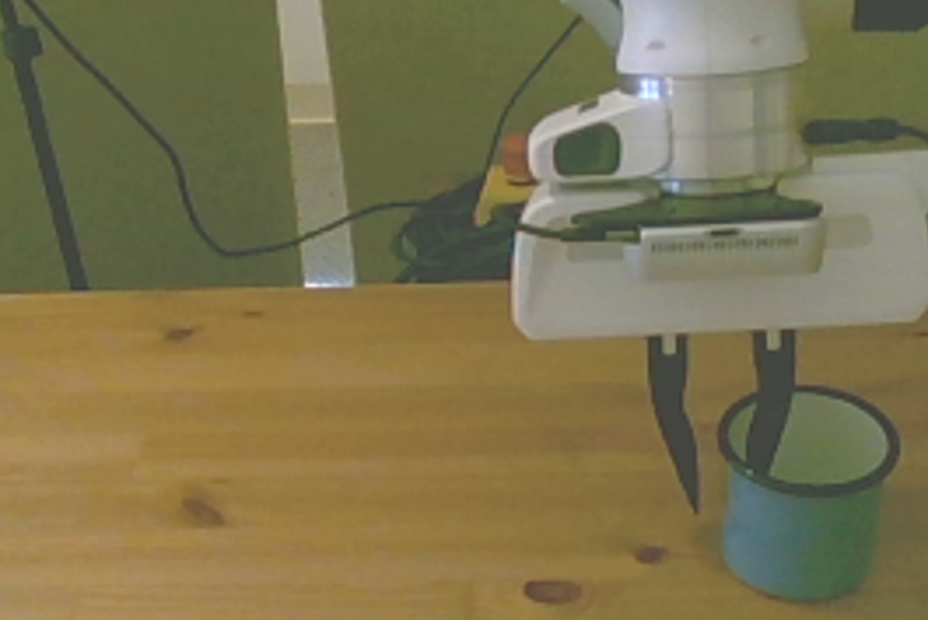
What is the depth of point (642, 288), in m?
0.661
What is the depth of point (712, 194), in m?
0.630
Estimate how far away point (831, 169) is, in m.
0.636
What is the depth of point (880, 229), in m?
0.640
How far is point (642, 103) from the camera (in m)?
0.617
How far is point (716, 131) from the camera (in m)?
0.606
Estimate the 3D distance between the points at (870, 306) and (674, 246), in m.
0.097
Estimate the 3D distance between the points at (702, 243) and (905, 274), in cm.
9.5
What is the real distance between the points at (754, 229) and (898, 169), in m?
0.070
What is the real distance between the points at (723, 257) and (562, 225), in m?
0.077
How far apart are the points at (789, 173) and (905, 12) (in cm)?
10.5
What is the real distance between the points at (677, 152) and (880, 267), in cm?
11.5
